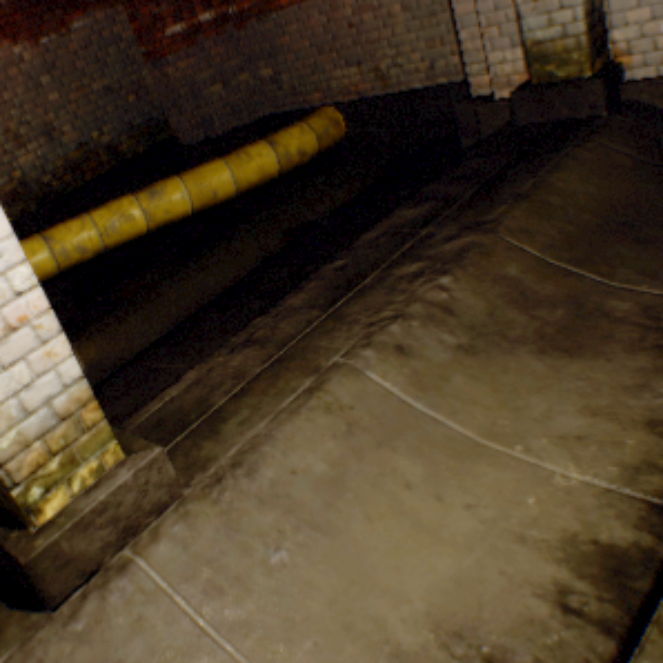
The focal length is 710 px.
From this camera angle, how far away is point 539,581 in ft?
7.86

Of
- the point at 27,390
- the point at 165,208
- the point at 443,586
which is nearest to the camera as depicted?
the point at 27,390

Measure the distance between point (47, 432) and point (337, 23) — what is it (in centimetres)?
592

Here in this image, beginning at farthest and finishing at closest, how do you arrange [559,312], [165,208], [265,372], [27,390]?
[165,208] → [559,312] → [265,372] → [27,390]

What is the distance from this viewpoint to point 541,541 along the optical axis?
253 cm

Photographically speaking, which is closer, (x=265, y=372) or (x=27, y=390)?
(x=27, y=390)

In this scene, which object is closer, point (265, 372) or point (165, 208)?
point (265, 372)

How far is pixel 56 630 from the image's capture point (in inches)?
87.3

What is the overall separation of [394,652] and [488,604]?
1.11 ft

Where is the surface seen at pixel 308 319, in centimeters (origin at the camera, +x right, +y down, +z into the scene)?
(-15, -6, 366)

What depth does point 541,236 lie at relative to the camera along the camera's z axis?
3.96 meters

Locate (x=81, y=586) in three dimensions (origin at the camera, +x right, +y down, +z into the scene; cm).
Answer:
(-87, 88, 236)

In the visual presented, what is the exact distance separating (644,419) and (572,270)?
1.07 m

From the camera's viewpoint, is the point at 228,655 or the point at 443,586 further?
the point at 443,586

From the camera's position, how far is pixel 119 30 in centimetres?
769

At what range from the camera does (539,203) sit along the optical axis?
13.7ft

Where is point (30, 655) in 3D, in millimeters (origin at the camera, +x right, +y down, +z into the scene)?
(-967, 1034, 2154)

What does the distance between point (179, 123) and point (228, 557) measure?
672 centimetres

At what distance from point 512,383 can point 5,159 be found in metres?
5.88

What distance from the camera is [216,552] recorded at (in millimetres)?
2489

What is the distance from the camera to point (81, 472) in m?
2.43

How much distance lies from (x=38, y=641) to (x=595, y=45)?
191 inches

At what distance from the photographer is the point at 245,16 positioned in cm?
768
